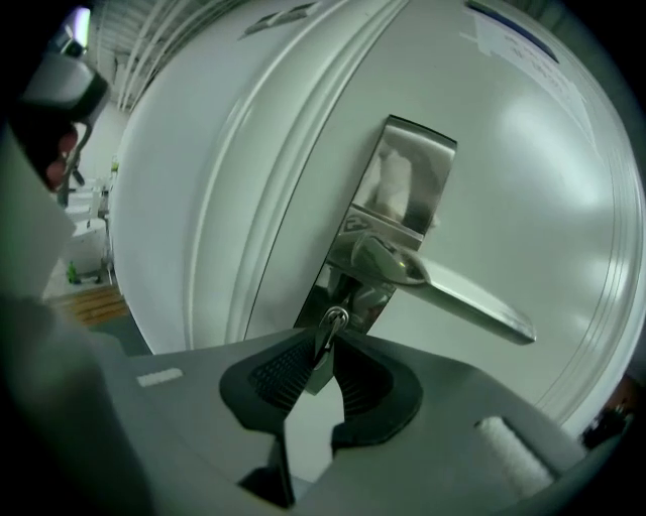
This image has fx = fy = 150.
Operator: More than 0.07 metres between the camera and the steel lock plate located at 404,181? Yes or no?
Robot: yes
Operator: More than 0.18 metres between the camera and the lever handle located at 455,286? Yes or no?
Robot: no
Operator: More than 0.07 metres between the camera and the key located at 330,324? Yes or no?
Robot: yes
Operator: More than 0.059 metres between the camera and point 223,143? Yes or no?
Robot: yes
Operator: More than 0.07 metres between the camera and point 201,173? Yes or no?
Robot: yes
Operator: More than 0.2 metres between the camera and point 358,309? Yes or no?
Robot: no
